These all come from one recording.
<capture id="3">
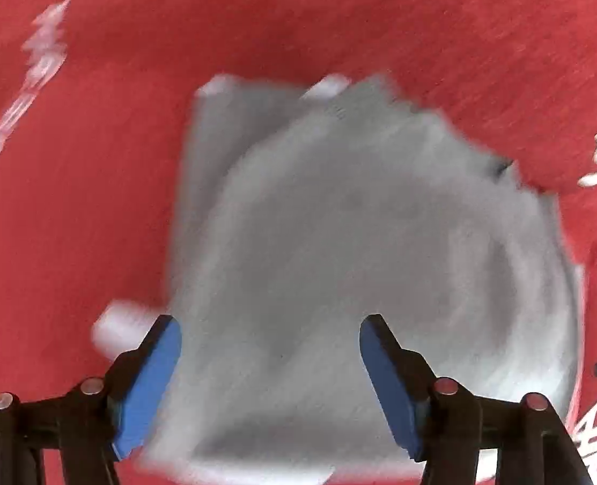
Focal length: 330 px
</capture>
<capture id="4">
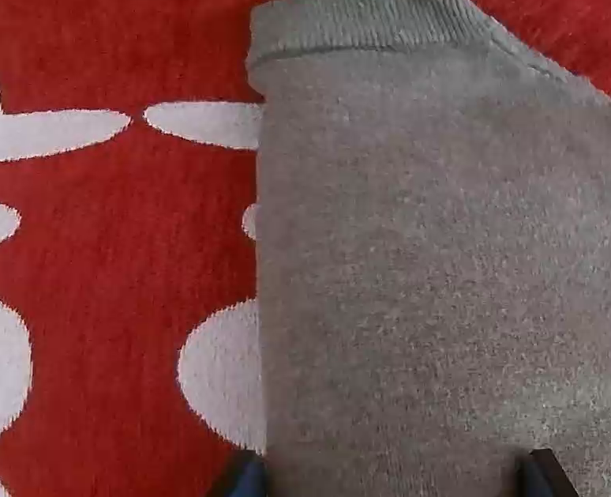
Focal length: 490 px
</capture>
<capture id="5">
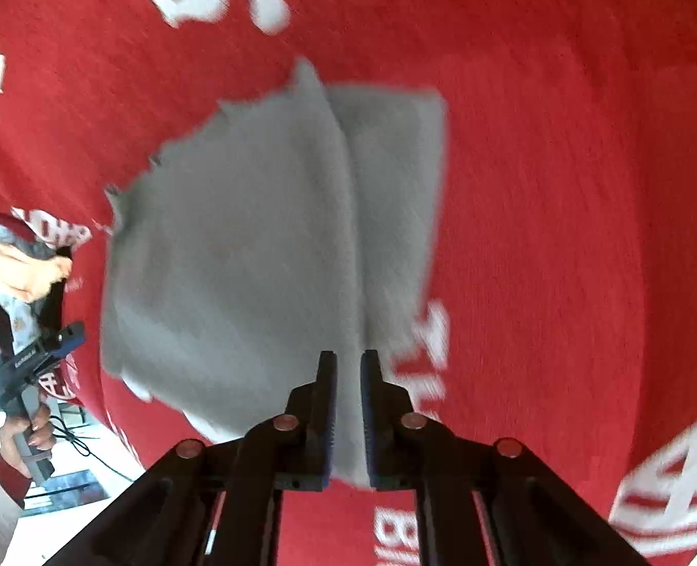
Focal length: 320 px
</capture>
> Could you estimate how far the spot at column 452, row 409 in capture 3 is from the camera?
Relative to the camera, the spot at column 452, row 409 in capture 3 sits at a depth of 0.071 meters.
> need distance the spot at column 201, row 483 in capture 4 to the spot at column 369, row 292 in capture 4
Measured point to point, the spot at column 201, row 483 in capture 4 and the spot at column 369, row 292 in capture 4 are 0.093 meters apart.
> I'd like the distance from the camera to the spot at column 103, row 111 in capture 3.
From the lens, the spot at column 103, row 111 in capture 3 is about 0.227 meters away.
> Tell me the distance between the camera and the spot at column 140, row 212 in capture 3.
The z-distance from the camera to the spot at column 140, row 212 in capture 3 is 0.215 meters.
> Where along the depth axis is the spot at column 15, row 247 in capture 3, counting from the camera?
Seen from the camera, the spot at column 15, row 247 in capture 3 lies at a depth of 0.183 meters.
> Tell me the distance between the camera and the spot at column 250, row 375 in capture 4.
From where the picture was taken, the spot at column 250, row 375 in capture 4 is about 0.174 meters away.
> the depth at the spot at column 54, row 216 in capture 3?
The camera depth at the spot at column 54, row 216 in capture 3 is 0.197 meters.
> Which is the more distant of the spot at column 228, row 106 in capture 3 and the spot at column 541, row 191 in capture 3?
Of the spot at column 228, row 106 in capture 3 and the spot at column 541, row 191 in capture 3, the one with the larger depth is the spot at column 541, row 191 in capture 3.
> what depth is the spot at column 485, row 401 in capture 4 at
The depth of the spot at column 485, row 401 in capture 4 is 0.120 meters.
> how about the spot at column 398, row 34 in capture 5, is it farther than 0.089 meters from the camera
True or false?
True.
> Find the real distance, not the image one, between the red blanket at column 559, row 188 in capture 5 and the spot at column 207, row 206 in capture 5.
The segment joining the red blanket at column 559, row 188 in capture 5 and the spot at column 207, row 206 in capture 5 has a length of 0.285 meters.
